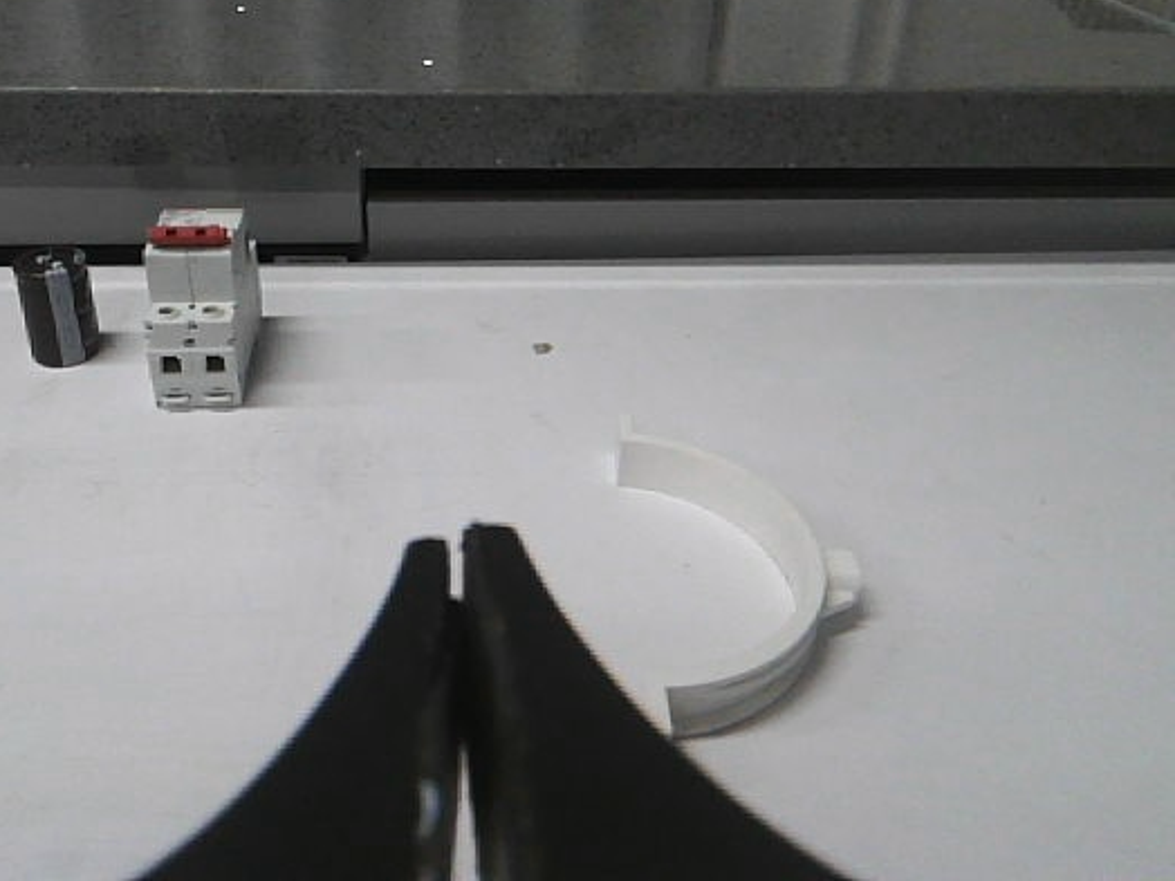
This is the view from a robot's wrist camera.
Q1. How long does the dark cylinder measure from end to end?
A1. 5.2 cm

